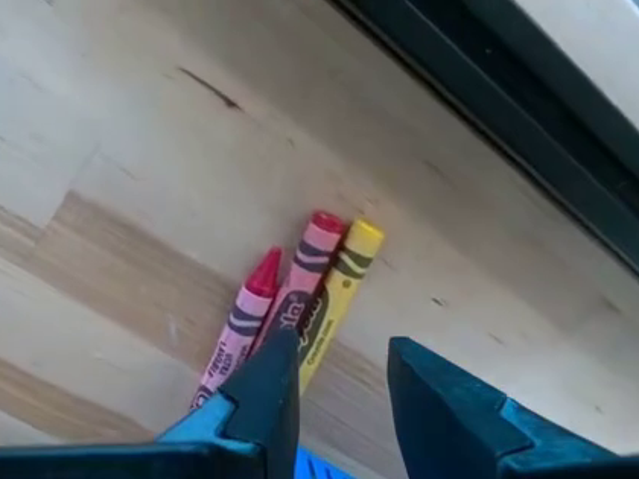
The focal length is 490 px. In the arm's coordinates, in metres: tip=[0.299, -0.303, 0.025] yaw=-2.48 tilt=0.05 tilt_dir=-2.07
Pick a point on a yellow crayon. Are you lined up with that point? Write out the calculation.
Yellow crayon: pixel (365, 237)
Going straight down, the gripper lands at: (345, 312)
Offset right in the image ≈ 0.005 m
Offset up in the image ≈ 0.021 m
Image right, in the arm's axes = (cos(yaw), sin(yaw)) = (cos(-2.48), sin(-2.48)) = (-0.789, -0.614)
Image up, in the arm's axes = (-sin(yaw), cos(yaw)) = (0.614, -0.789)
Move = offset right × image right + offset up × image up = 0.005 × (-0.789, -0.614) + 0.021 × (0.614, -0.789) = (0.009, -0.020) m
New position = tip + move = (0.299, -0.303) + (0.009, -0.020) = (0.308, -0.323) m
Length of the move = √(0.009² + (-0.020)²) = 0.022 m
Lined up (within 0.02 m)? 0.022 ≥ 0.02, so no
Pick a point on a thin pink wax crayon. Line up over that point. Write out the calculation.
Thin pink wax crayon: pixel (244, 323)
Going straight down, the gripper lands at: (345, 312)
Offset right in the image ≈ -0.027 m
Offset up in the image ≈ -0.002 m
Image right, in the arm's axes = (cos(yaw), sin(yaw)) = (cos(-2.48), sin(-2.48)) = (-0.789, -0.614)
Image up, in the arm's axes = (-sin(yaw), cos(yaw)) = (0.614, -0.789)
Move = offset right × image right + offset up × image up = -0.027 × (-0.789, -0.614) + (-0.002) × (0.614, -0.789) = (0.020, 0.018) m
New position = tip + move = (0.299, -0.303) + (0.020, 0.018) = (0.319, -0.285) m
Length of the move = √(0.020² + 0.018²) = 0.027 m
Lined up to begin with (within 0.02 m)? 0.027 ≥ 0.02, so no
